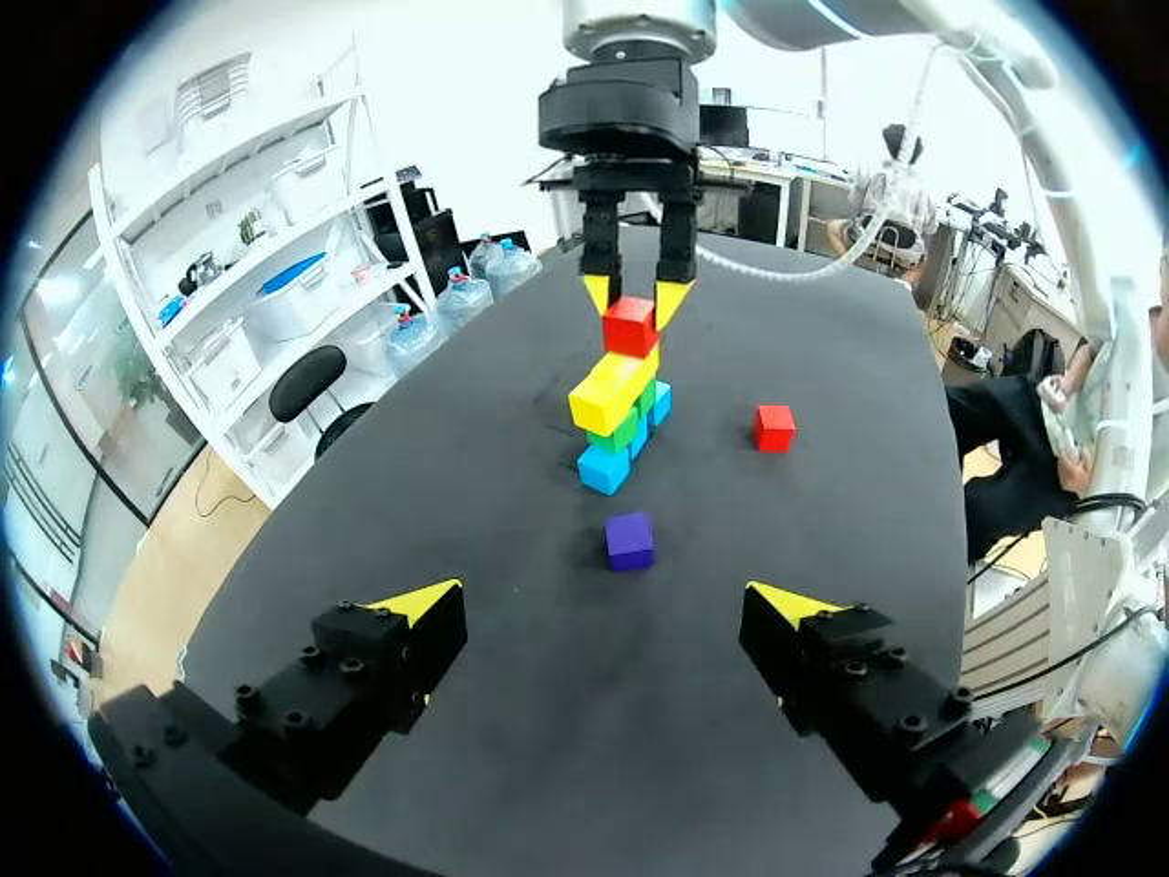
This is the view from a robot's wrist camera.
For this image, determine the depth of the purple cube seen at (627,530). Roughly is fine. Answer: Approximately 26 cm
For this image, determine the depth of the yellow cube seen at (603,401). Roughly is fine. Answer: Approximately 26 cm
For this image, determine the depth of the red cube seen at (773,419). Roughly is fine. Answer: Approximately 31 cm
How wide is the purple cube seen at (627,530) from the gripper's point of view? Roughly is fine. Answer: Approximately 3 cm
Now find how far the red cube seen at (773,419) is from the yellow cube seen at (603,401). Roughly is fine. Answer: Approximately 16 cm
